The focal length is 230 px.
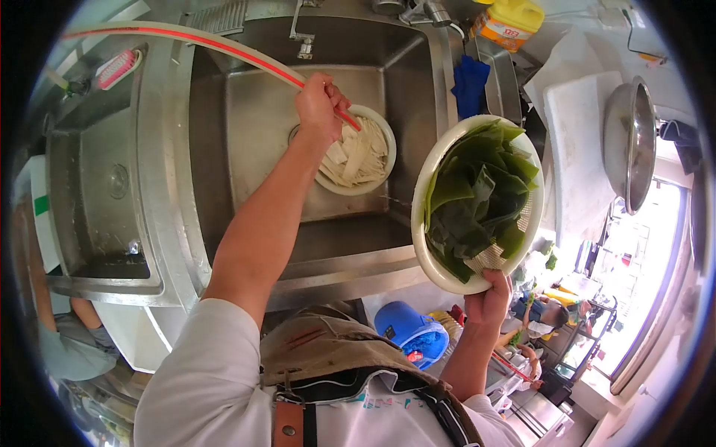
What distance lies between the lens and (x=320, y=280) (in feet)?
1.47

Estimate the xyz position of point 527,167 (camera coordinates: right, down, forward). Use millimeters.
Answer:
(235, -71, 254)

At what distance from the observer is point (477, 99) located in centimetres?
39.7

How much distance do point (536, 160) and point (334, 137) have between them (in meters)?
0.32

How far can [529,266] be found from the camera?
1886mm

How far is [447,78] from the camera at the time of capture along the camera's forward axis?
419 millimetres

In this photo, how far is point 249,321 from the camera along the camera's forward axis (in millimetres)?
186

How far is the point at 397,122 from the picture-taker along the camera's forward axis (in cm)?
61.9

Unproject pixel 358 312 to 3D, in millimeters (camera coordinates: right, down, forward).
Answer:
(-1, 237, 545)

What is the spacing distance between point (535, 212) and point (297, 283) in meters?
0.46

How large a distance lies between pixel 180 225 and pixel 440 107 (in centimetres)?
57.4

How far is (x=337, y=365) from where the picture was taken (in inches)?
7.33

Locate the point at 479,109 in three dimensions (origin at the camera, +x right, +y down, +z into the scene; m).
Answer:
(0.258, -0.233, 0.404)

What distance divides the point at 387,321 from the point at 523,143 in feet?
4.40

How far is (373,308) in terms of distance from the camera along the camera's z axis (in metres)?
1.50

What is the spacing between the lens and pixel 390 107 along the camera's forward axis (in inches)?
25.11
